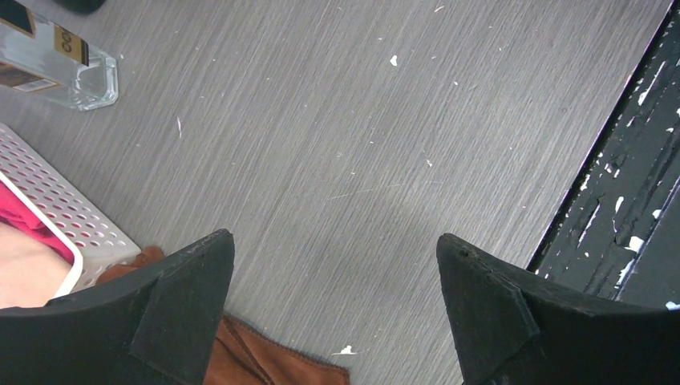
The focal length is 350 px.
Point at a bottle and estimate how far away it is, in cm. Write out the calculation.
Position in the image: (58, 68)
Opposite edges: (42, 96), (65, 29)
Apparent size = √((65 - 42)² + (96 - 29)²) = 71 px
Actual size ≈ 7.2 cm
Distance = focal length · actual size / apparent size = 350 · 7.2 / 71 = 35.5 cm
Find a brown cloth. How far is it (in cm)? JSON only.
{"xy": [251, 360], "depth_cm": 32.1}
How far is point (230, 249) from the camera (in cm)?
14.4
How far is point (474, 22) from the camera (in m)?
0.322
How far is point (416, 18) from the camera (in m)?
0.334
